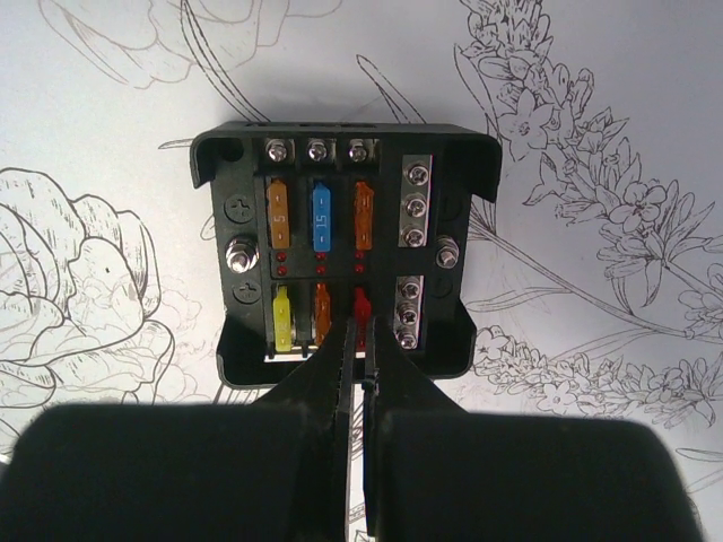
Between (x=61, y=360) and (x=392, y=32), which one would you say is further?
(x=61, y=360)

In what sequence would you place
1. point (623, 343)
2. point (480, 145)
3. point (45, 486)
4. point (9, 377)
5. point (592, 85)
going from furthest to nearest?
point (623, 343)
point (9, 377)
point (592, 85)
point (480, 145)
point (45, 486)

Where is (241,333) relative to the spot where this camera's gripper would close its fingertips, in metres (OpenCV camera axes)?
(-0.038, 0.003, 0.007)

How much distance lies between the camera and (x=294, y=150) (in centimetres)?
13.3

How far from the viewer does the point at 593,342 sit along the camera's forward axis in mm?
204

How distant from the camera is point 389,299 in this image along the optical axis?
0.15 m

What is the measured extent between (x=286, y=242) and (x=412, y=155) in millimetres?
47

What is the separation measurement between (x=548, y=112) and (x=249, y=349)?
0.449ft

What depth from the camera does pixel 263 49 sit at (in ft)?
0.46

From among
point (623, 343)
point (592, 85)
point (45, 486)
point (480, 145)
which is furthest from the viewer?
point (623, 343)

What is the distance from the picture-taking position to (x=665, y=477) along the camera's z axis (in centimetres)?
3.2

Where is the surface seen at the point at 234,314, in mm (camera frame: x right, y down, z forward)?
(-45, 14, 154)

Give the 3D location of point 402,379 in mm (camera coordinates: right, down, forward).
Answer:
(8, 22, 90)

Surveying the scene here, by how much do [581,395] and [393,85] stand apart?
0.560ft

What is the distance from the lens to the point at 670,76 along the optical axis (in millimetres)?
158

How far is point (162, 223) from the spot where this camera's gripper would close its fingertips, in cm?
7.7

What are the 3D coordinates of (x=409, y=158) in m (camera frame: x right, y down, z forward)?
(0.013, -0.035, 0.133)

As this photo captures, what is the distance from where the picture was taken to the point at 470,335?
0.510 ft

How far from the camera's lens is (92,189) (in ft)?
0.50

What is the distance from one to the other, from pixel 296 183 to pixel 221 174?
0.02m

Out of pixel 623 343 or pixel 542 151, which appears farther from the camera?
pixel 623 343

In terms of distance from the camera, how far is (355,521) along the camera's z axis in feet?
0.77

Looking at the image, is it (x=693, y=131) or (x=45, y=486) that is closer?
(x=45, y=486)

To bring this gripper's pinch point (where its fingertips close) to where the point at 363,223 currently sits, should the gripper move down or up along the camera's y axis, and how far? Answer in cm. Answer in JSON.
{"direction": "up", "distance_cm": 3.3}

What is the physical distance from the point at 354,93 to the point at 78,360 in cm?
15.0

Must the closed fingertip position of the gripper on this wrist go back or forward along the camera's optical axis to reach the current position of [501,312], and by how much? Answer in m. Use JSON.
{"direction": "forward", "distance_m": 0.042}

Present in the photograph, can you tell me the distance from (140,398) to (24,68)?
12.8 centimetres
